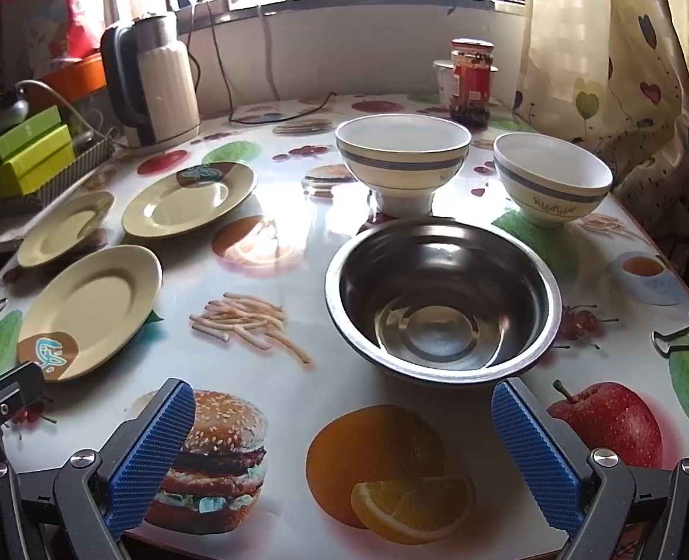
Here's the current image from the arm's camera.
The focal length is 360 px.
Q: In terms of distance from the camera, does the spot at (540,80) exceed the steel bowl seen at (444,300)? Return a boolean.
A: True
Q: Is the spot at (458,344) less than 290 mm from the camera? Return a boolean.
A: True
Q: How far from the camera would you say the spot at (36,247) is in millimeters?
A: Approx. 315 mm.
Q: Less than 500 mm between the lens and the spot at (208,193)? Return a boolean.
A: True
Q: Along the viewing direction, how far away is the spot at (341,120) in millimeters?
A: Approx. 539 mm.
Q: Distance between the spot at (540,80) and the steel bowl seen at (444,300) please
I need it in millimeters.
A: Approx. 587 mm.
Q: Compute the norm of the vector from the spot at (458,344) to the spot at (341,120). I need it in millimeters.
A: Approx. 454 mm.
